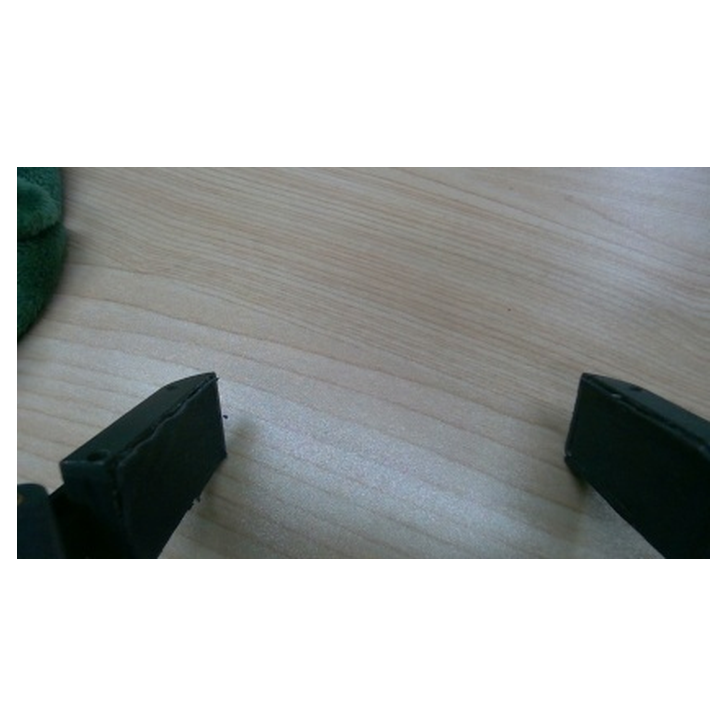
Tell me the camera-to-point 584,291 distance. ~12.0cm
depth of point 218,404 ~8.1cm
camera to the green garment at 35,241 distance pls ~12.1cm
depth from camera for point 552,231 ~13.2cm
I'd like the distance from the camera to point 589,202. ~14.0cm
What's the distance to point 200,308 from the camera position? ~11.7cm
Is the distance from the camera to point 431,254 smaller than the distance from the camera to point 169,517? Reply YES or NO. NO
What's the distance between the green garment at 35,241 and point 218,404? ~10.3cm
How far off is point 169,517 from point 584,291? ~13.4cm
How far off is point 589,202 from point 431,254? ~7.1cm
